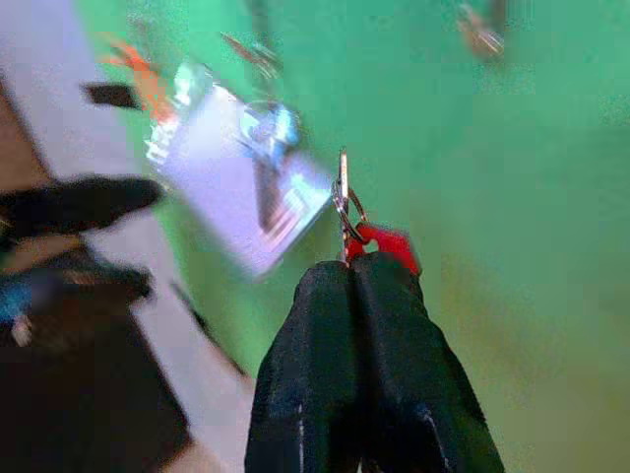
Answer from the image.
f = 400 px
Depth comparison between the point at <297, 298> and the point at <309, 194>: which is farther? The point at <309, 194>.
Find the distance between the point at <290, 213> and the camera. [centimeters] Approximately 16.9 cm.
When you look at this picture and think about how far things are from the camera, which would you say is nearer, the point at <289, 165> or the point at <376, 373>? The point at <376, 373>.
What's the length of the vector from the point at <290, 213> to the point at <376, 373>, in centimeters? Approximately 11.3 cm.
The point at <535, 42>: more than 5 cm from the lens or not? Yes.
